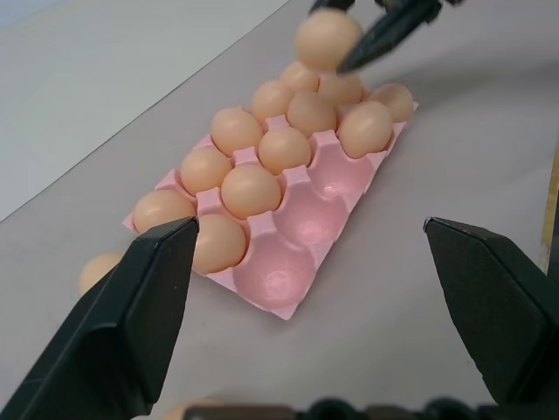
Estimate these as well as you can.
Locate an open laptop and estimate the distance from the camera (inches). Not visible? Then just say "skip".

skip

At which pixel can you see a carton, and how far away, in inches? Not visible? Then just say "skip".

(296,290), 8 inches

If I'm looking through this camera, how far away is the surface at (383,47)? No need to be exact. Tell me briefly.

Roughly 8 inches.

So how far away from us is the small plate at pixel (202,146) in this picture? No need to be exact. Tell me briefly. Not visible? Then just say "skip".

skip

